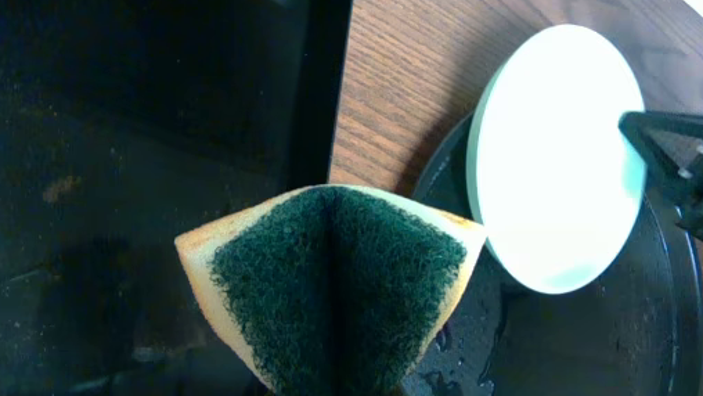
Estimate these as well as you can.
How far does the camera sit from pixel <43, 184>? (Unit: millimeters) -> 194 mm.
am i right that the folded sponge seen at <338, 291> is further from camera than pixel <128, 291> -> No.
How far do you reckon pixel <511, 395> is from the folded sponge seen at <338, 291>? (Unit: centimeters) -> 29.7 cm.
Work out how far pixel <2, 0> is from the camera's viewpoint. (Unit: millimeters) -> 196 mm.
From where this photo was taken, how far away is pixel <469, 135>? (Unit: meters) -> 0.295 m.
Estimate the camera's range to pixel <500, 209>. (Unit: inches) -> 12.2 in.
